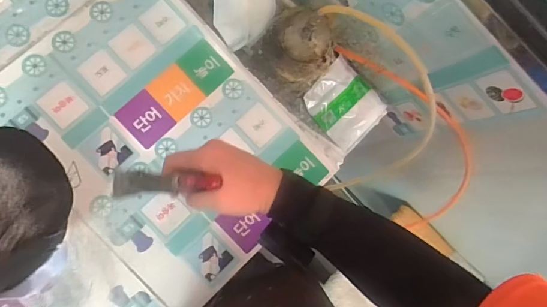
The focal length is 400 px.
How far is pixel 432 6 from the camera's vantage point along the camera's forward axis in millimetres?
529

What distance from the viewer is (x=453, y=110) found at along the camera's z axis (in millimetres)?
660

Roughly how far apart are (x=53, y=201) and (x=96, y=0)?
0.407 metres

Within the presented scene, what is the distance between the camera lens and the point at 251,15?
0.722 metres

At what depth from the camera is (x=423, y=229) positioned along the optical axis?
3.652 feet

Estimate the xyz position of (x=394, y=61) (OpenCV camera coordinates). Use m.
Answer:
(0.205, -0.155, 0.671)

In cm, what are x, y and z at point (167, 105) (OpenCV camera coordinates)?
(-19.4, -8.8, 72.5)

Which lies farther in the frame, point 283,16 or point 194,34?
point 194,34

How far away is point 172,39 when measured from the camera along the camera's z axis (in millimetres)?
732

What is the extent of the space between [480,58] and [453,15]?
0.068 m

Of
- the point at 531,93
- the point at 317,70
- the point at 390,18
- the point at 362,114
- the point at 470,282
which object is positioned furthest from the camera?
the point at 362,114

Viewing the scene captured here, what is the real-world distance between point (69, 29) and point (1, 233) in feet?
1.341

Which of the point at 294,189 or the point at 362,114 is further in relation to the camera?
the point at 362,114

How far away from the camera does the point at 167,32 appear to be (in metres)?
0.731

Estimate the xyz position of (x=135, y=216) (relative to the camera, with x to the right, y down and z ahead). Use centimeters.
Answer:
(-24.3, 11.1, 69.9)

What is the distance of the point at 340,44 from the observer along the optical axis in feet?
2.540

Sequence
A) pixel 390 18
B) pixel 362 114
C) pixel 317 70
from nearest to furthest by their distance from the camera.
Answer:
pixel 390 18 < pixel 317 70 < pixel 362 114

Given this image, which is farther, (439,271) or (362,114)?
(362,114)

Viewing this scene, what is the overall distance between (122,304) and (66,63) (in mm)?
434

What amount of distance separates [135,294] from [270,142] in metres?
0.358

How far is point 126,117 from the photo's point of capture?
0.714 meters

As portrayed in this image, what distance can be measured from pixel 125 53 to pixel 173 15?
113 mm

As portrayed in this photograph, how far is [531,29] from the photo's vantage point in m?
0.445
